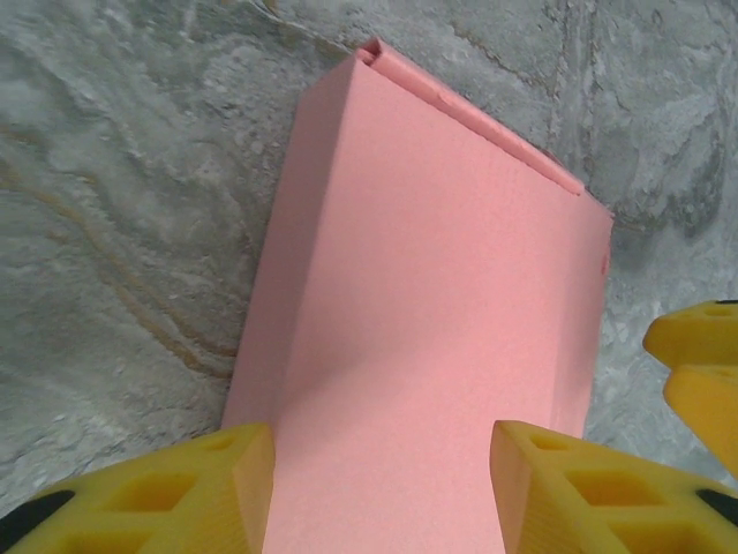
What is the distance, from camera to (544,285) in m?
0.16

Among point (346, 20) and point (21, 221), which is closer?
point (21, 221)

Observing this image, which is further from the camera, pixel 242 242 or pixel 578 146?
pixel 578 146

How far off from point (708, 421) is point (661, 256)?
0.602 ft

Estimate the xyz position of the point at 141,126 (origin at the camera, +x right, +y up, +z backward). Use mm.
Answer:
(-63, 41, -121)

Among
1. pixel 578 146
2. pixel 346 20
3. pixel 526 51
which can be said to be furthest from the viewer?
pixel 578 146

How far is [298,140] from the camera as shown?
0.13m

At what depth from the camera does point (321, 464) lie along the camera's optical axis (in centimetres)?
10.7

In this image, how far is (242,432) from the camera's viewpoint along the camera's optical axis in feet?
0.28

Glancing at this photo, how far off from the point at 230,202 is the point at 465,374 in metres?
0.09

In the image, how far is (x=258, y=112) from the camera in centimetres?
14.0

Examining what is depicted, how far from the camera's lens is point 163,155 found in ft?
0.41

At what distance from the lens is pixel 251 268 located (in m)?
0.14

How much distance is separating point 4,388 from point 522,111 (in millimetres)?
219

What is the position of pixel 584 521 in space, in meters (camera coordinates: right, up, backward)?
(0.026, -0.030, -0.056)

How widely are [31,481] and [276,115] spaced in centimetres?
11.8

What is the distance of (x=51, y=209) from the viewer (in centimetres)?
11.0

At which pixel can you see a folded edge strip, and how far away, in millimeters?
(473, 115), 132 millimeters
